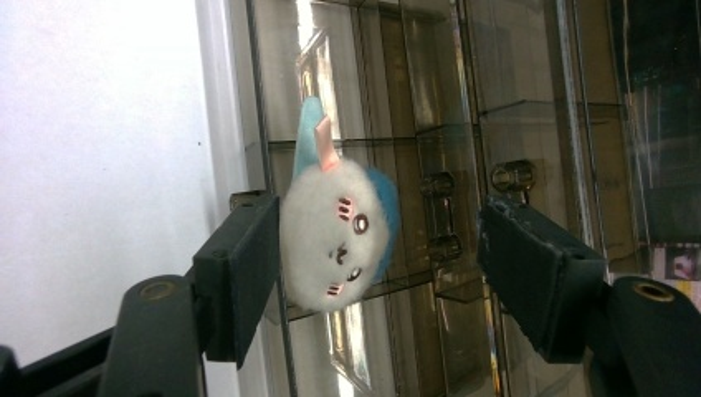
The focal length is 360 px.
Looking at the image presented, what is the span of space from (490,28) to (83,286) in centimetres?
16.8

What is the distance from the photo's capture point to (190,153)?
14.6 centimetres

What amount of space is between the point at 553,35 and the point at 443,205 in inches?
2.72

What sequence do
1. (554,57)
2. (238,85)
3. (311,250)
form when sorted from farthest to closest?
(238,85)
(311,250)
(554,57)

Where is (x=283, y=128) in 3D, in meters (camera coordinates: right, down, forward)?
(-0.030, -0.032, 0.164)

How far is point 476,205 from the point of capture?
13.3 cm

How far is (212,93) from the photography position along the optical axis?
0.497 feet

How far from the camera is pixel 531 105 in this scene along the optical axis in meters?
0.112

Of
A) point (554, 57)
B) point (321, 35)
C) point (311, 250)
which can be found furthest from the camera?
point (321, 35)

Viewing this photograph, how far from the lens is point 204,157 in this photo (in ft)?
0.487

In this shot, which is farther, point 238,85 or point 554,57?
point 238,85

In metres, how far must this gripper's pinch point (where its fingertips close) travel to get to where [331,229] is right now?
0.025

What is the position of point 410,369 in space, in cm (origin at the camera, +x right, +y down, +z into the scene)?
(3.2, 9.0, 18.7)

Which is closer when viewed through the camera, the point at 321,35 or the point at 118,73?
the point at 118,73

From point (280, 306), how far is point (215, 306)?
2.73 inches

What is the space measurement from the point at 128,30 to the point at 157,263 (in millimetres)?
90

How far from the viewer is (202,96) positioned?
0.490 feet

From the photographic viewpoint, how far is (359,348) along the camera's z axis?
179mm

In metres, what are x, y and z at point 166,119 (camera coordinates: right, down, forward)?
(-0.073, -0.031, 0.142)

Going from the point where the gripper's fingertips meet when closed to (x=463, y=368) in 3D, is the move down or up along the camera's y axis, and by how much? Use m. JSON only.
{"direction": "down", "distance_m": 0.065}

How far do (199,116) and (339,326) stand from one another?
115 mm

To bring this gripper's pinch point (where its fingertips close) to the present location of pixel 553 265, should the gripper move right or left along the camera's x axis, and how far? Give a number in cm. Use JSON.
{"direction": "right", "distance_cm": 2.9}

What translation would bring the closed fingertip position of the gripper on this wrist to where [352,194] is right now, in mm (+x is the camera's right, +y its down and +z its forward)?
(-8, -8, 22)

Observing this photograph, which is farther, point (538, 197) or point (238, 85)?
point (238, 85)

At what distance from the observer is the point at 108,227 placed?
13.0cm

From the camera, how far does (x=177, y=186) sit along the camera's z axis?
0.469 feet
